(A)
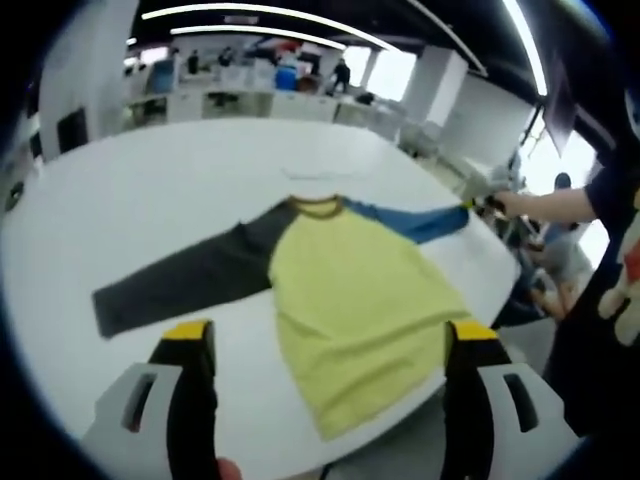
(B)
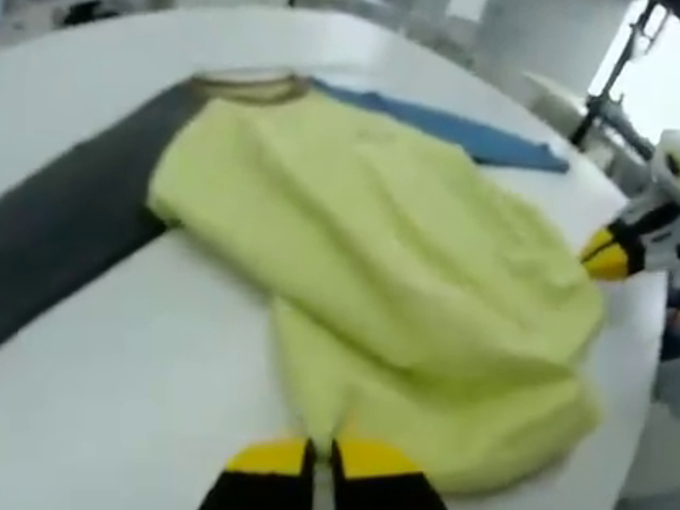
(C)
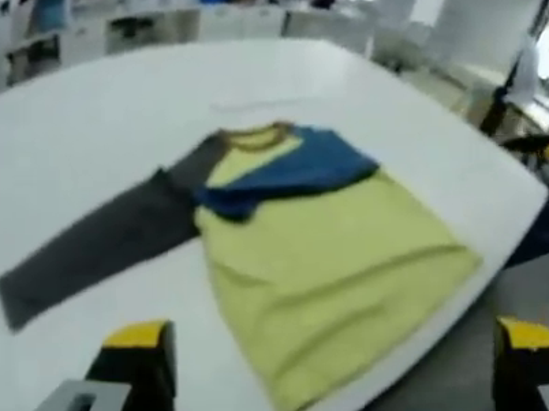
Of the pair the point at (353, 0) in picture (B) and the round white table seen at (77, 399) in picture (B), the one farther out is the point at (353, 0) in picture (B).
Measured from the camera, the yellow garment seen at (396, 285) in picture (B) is 161 millimeters away.
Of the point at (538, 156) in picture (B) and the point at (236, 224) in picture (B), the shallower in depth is the point at (236, 224) in picture (B).
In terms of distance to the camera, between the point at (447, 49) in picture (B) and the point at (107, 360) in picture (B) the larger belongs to the point at (447, 49) in picture (B).
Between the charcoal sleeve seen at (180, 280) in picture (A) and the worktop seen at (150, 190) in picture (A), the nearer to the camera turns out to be the charcoal sleeve.
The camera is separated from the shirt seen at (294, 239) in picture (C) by 367 millimeters.
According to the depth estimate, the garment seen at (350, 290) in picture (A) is 339 millimeters from the camera.
